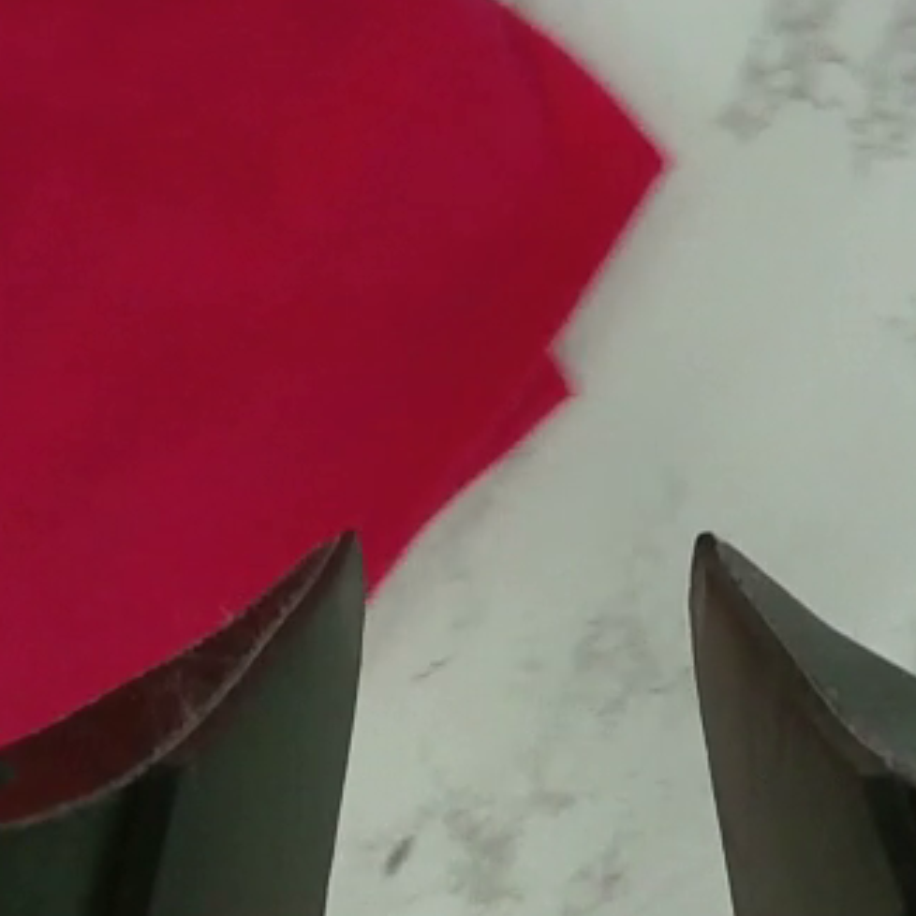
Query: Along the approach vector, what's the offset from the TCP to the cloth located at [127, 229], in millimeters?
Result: 109 millimeters
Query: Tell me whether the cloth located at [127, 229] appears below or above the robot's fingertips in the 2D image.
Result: above
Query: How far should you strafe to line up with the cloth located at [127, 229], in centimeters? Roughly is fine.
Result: left 9 centimeters
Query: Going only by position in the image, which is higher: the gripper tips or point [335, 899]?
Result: the gripper tips
